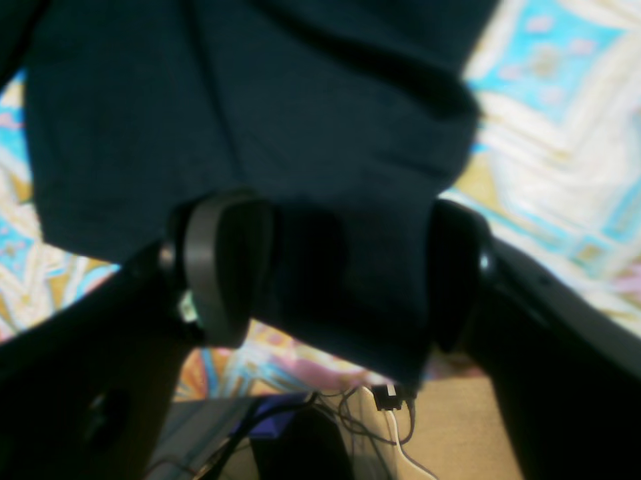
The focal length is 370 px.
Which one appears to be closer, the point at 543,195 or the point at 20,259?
the point at 543,195

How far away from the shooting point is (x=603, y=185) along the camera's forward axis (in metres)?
0.09

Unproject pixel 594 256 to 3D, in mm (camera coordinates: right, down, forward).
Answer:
(76, 5, 98)

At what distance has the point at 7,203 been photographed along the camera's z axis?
176mm

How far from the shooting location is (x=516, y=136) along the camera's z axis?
99 millimetres

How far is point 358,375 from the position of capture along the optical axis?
128 millimetres

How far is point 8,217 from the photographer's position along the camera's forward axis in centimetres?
17.7

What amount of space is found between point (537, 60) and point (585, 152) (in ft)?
0.09

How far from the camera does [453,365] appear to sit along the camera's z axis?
115 millimetres

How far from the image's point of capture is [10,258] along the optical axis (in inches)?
7.19

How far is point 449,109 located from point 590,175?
0.04m

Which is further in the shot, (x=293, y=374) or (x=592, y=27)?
(x=293, y=374)

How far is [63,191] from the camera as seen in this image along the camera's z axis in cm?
16.4

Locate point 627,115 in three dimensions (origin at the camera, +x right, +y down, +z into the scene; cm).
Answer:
(7.8, -3.2, 8.9)

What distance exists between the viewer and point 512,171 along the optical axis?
3.98 inches

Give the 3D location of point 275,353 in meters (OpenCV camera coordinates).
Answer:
(-0.017, 0.042, 0.138)

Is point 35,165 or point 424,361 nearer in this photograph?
point 424,361

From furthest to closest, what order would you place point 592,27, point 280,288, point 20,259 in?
point 20,259 > point 280,288 > point 592,27

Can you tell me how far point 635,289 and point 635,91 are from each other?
0.05 m

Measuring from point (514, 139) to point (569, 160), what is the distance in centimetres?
1.5

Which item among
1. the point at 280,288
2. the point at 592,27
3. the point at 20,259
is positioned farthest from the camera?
the point at 20,259

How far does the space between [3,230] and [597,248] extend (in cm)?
24.3
